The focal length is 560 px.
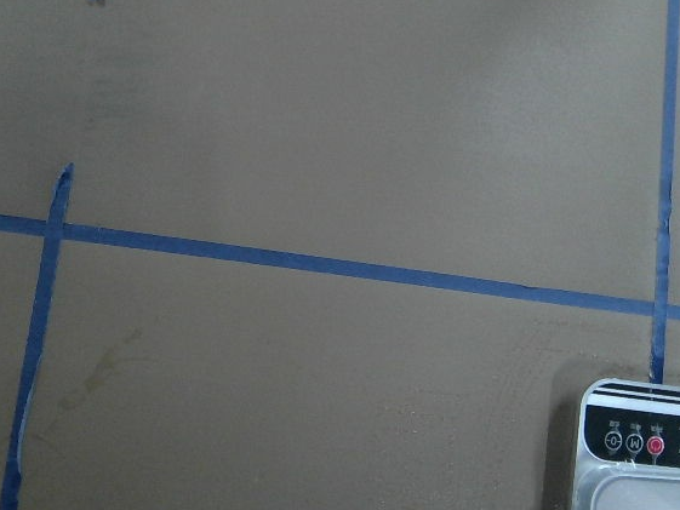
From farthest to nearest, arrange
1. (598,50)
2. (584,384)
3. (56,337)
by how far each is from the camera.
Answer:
(598,50)
(584,384)
(56,337)

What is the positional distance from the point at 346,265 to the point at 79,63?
8.33 inches

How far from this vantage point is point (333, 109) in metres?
0.378

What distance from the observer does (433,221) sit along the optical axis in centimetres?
37.7

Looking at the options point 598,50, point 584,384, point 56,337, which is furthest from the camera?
point 598,50

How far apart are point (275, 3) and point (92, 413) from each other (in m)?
0.287

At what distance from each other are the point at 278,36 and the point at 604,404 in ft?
1.048

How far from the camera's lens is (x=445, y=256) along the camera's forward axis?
0.375 meters

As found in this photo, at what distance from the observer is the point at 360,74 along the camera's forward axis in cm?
38.2

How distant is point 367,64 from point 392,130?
47 mm

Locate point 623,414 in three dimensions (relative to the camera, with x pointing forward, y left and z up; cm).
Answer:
(35.6, -18.2, -10.3)

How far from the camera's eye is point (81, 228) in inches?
13.76

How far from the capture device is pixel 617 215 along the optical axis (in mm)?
393

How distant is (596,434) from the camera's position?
1.157ft

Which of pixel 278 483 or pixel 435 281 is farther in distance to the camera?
pixel 435 281

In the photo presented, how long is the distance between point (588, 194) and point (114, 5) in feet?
1.115

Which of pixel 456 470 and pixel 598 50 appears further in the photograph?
pixel 598 50

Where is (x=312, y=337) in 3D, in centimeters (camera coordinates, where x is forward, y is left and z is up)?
(35.8, 1.8, -5.3)

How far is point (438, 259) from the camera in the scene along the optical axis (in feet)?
1.228

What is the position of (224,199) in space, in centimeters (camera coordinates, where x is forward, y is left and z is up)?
(36.2, 7.3, 3.6)

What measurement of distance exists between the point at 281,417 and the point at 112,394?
0.339ft

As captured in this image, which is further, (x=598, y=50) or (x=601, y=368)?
(x=598, y=50)

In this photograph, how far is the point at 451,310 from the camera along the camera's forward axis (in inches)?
14.61
